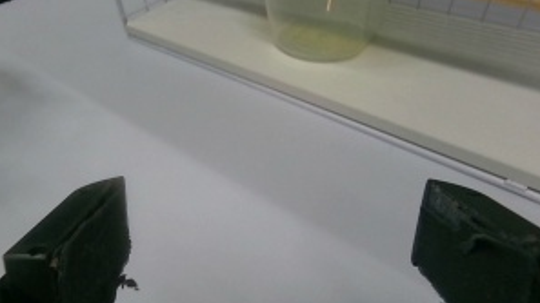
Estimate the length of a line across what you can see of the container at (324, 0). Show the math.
Physical size: about 8.5 cm
Edge pixels: (268, 14), (384, 14)
Size in pixels = 384 - 268 = 116 px
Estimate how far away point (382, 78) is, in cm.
26.9
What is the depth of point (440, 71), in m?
0.27
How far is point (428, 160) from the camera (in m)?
0.23
